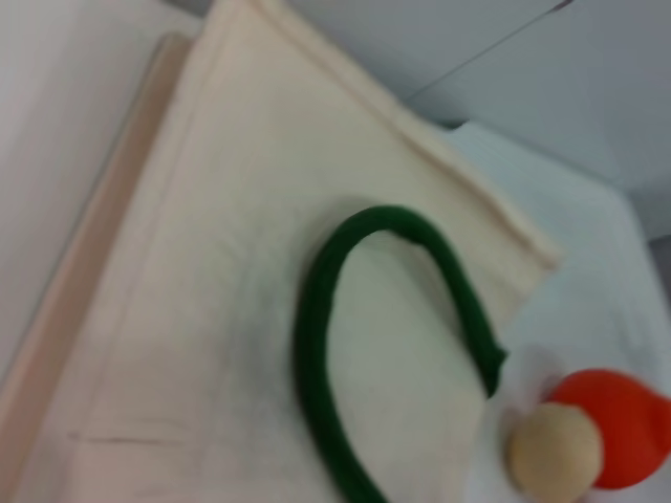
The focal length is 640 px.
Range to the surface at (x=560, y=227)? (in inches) About 24.0 inches.
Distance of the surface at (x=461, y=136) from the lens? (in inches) About 21.4 inches.
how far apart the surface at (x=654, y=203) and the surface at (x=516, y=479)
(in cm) About 52.6 centimeters.
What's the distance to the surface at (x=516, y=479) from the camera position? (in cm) About 41.9 centimeters.
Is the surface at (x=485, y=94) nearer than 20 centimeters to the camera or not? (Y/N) N.
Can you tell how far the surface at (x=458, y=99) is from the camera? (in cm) About 52.0 centimeters.
